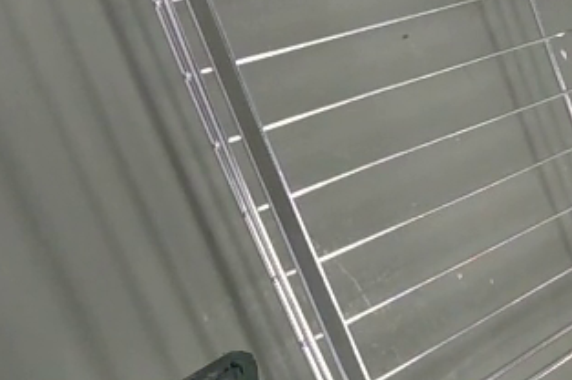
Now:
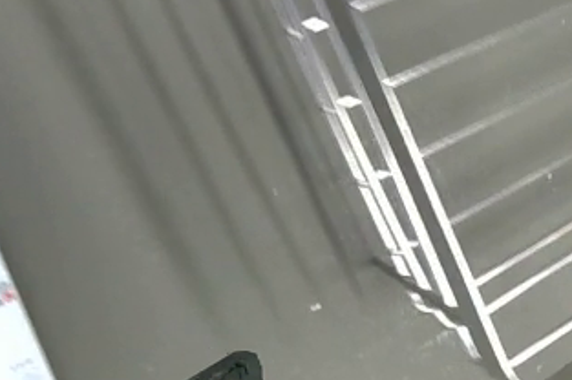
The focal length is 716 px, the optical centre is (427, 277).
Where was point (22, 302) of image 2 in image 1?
out of view
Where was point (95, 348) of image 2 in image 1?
out of view
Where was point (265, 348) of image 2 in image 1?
out of view
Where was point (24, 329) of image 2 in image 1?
out of view
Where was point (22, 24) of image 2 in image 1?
out of view
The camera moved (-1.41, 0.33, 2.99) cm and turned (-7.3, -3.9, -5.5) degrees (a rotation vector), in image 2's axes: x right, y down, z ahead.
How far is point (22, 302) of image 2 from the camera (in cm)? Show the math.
Match in image 1: out of view, so can't triangulate
Depth by eye ≈ 24.2 cm
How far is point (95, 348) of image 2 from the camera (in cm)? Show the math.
Match in image 1: out of view, so can't triangulate
Depth by eye ≈ 25.4 cm
